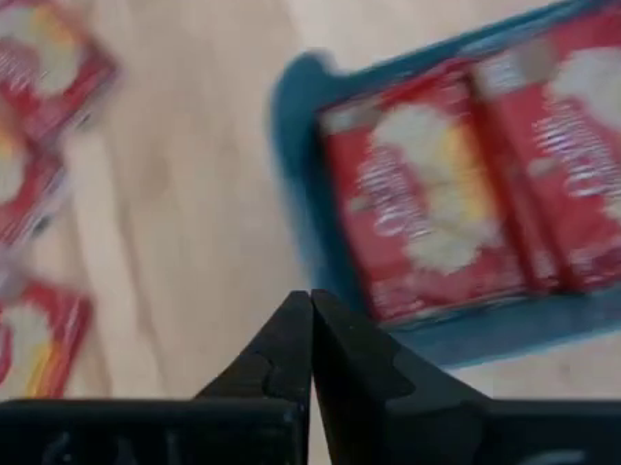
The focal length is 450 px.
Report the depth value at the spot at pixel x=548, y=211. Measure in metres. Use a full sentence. The z-distance from the camera to the spot at pixel x=548, y=211 is 0.284 m.
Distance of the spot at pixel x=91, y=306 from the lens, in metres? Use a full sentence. The z-distance from the camera to the spot at pixel x=91, y=306 is 0.360 m.
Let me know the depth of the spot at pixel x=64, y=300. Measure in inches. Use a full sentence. The spot at pixel x=64, y=300 sits 13.7 in from the camera.
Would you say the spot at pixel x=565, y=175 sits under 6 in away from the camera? nope
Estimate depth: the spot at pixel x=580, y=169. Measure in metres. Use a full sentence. Along the camera's viewing axis, the spot at pixel x=580, y=169 is 0.276 m out.
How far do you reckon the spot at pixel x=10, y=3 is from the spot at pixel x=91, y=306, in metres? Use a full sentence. As the crow flies, the spot at pixel x=10, y=3 to the spot at pixel x=91, y=306 is 0.309 m.
